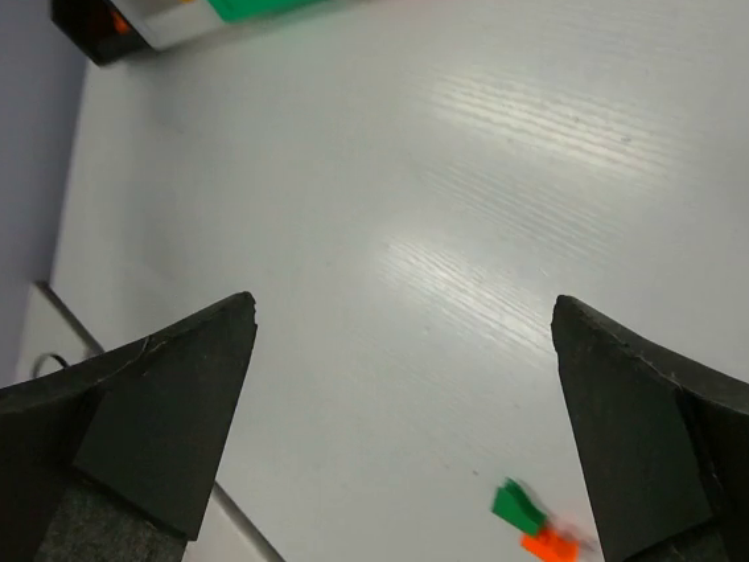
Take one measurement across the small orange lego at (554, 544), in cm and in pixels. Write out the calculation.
Physical size ≈ 3.5 cm
Endpoints: (522, 544), (577, 544)
Size in the image = 577 - 522 = 55 px
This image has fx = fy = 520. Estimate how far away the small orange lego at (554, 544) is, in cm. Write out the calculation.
Distance = focal length * physical size / size in the image = 520 * 3.5 / 55 = 33.1 cm
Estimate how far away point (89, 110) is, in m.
0.679
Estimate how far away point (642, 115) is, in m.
0.295
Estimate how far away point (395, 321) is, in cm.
39.9
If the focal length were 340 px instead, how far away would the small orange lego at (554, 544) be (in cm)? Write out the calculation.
Distance = focal length * physical size / size in the image = 340 * 3.5 / 55 = 21.6 cm
